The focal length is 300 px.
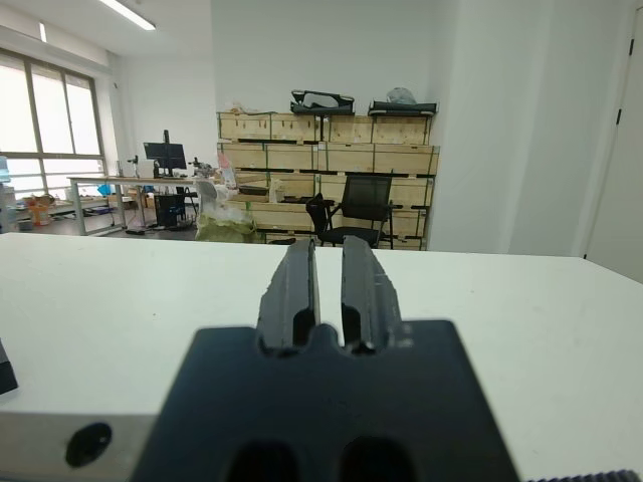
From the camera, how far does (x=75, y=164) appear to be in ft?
13.570

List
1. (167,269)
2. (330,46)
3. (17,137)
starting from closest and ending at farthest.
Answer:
(167,269), (330,46), (17,137)

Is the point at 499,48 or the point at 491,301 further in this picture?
the point at 499,48

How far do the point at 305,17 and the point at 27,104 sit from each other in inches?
143.02

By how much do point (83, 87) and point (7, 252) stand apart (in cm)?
521.4

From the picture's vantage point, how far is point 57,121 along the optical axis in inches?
151.66

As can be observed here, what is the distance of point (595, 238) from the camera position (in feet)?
6.485

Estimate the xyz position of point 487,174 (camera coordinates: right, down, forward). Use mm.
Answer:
(1101, -591, 2104)

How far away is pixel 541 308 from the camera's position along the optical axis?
413 mm

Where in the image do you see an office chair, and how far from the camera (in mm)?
(361, 206), 2341 mm

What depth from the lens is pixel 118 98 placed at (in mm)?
3809

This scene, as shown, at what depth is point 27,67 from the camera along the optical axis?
343.7cm

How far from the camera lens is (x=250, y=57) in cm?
271.6

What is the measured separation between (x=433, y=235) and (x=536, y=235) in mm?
688

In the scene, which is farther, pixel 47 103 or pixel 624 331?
pixel 47 103

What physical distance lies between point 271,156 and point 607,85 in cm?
242.9

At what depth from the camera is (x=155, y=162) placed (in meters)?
3.213

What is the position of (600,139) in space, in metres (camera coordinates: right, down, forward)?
(1.732, -0.767, 1.884)
